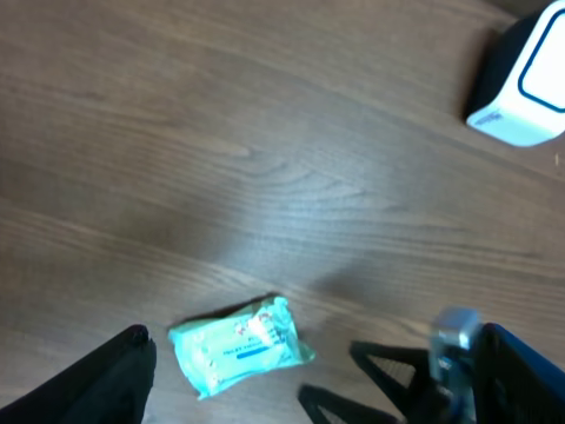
Question: Depth estimate for the spot at <443, 238>, please.
Answer: 434 mm

Question: I need the actual distance from the spot at <443, 238> to the spot at <356, 245>, not the on-screen one.
Answer: 106 mm

Question: Find the distance between the spot at <545, 138> and the camera.
Answer: 404 mm

Question: Need to know if the spot at <44, 158> is further from the camera than the spot at <356, 245>.
Answer: no

Question: For this image, determine the depth of the spot at <226, 364>.
Answer: 367 mm

